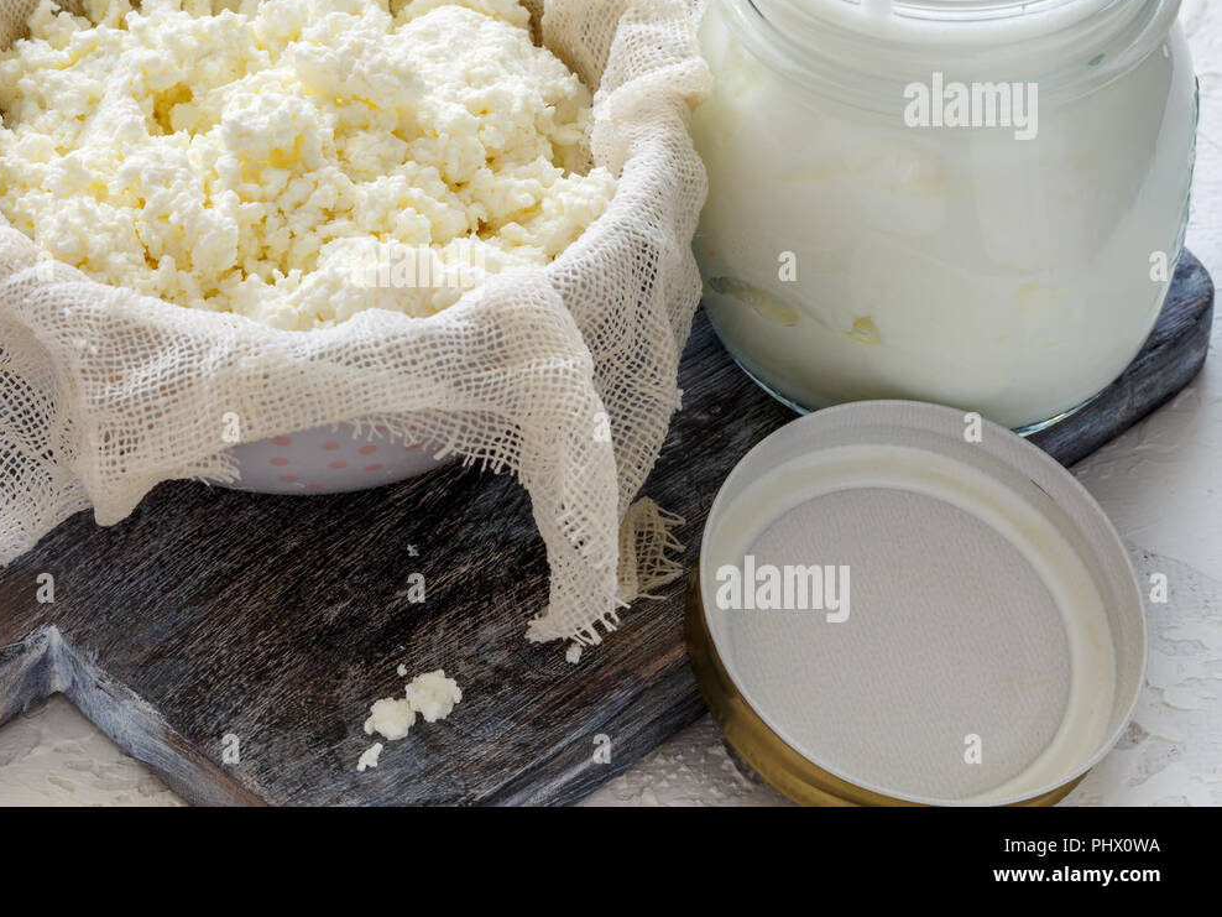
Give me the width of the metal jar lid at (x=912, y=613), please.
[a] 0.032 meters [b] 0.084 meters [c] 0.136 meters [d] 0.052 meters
[b]
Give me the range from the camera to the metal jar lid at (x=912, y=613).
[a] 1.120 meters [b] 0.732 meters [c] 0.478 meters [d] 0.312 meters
[c]
